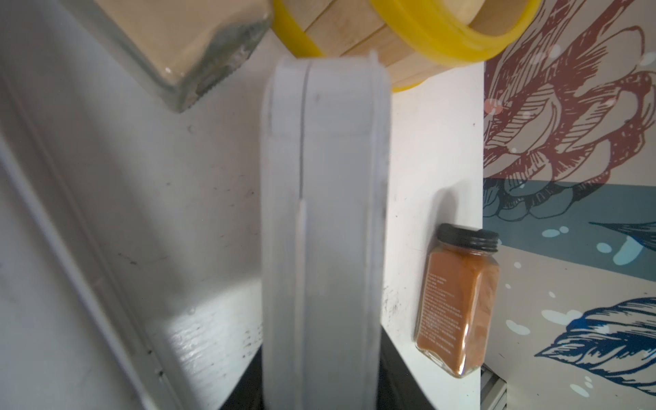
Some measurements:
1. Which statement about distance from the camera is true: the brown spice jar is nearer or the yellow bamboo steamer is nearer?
The yellow bamboo steamer is nearer.
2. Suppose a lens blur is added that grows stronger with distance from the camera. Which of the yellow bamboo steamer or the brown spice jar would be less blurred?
The yellow bamboo steamer.
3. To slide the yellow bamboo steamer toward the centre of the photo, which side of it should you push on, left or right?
Right.
